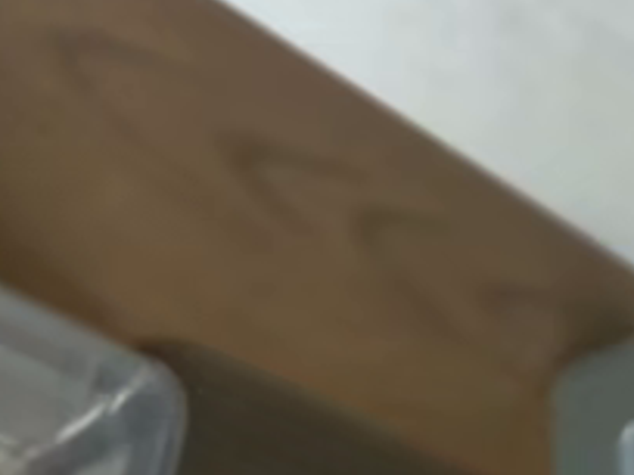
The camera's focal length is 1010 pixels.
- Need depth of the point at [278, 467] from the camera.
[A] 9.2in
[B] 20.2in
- B
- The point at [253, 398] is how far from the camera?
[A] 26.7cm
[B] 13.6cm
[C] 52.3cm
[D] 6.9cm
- C
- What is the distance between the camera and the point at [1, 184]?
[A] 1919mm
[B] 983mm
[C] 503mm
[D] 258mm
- C
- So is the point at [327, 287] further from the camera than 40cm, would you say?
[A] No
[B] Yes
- B
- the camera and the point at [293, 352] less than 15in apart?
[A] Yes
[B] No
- B
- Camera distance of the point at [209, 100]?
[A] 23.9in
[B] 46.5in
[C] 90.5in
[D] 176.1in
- A
